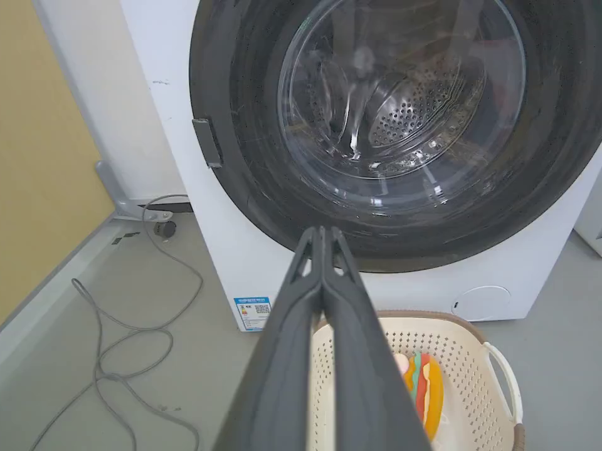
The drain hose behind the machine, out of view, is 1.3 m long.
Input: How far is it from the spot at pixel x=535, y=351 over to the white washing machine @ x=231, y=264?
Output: 622 millimetres.
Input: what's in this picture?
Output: A gripper points at a front-loading washing machine with a dark round door, with a cream basket holding a colourful item on the grey floor in front and a loose cable to the left.
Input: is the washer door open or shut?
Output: It looks shut.
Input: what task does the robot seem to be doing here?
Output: It looks like a laundry task, probably opening or loading the washer.
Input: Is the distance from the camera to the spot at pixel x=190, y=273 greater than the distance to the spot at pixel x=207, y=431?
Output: Yes.
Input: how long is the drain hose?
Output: The drain hose is 1.3 m long.
